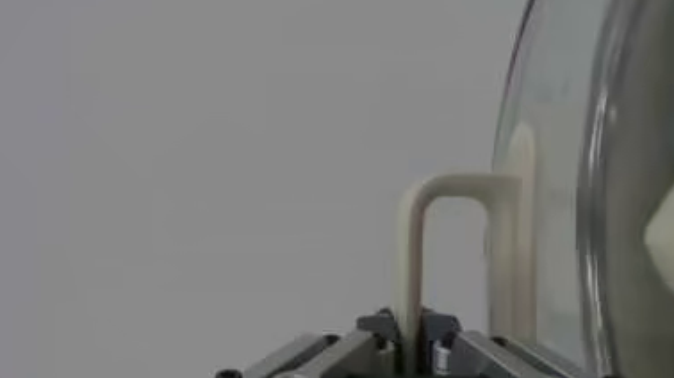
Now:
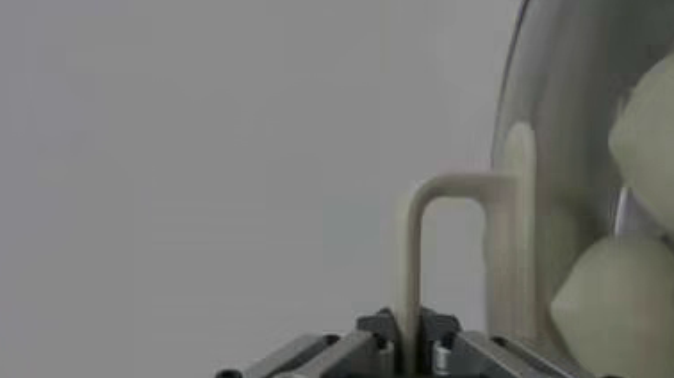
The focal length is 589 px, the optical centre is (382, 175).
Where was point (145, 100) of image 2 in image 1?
[238, 67]
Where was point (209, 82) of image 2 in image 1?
[297, 50]
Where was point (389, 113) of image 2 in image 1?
[467, 78]
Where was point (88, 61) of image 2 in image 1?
[186, 31]
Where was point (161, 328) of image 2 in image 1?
[251, 279]
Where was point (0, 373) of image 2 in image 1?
[105, 317]
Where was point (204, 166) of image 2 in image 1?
[292, 128]
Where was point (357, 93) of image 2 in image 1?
[436, 59]
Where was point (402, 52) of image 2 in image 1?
[479, 21]
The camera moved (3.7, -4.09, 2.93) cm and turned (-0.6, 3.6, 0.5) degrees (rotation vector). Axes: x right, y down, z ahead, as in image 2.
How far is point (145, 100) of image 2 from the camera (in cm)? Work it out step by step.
Same point in image 1: (238, 67)
Lens distortion: small
With the camera's turn undone = (238, 67) rotated by (0.6, -3.6, -0.5) degrees = (197, 60)
Parallax in x = 197 − 145 = 52 px
Pixels from centre = 197 − 382 = -185 px
Depth = (focal length × move right − pixels from centre × move ahead) ÷ parallax = (589 × 3.7 − (-185) × 2.93) ÷ 52 = (2179.3 − (-542.05)) ÷ 52 = 2721.35 ÷ 52 = 52.3 cm
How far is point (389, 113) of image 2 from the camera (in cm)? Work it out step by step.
Same point in image 1: (467, 78)
Lens distortion: small
With the camera's turn undone = (467, 78) rotated by (0.6, -3.6, -0.5) degrees = (429, 72)
Parallax in y = 72 − 113 = -41 px
Pixels from centre = 72 − 175 = -103 px
Depth = (focal length × move down − pixels from centre × move ahead) ÷ parallax = (589 × (-4.09) − (-103) × 2.93) ÷ (-41) = (-2409.01 − (-301.79)) ÷ (-41) = -2107.22 ÷ (-41) = 51.4 cm
